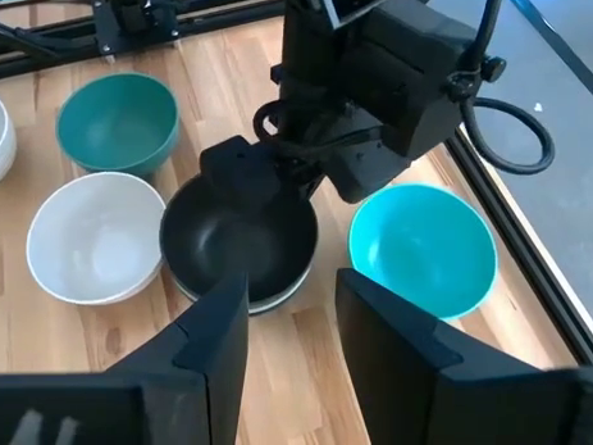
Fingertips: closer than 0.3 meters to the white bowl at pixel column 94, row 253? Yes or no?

No

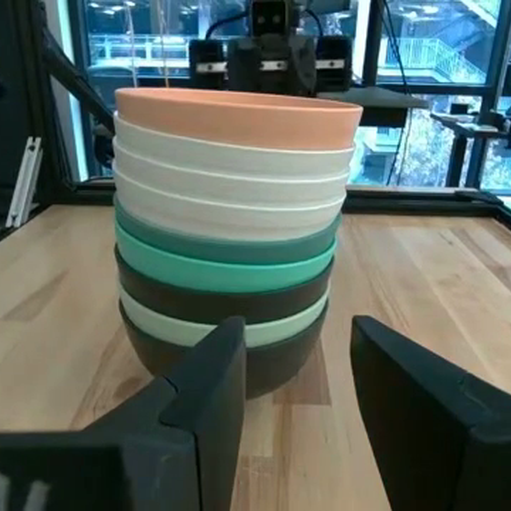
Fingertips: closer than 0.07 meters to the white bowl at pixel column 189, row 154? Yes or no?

No

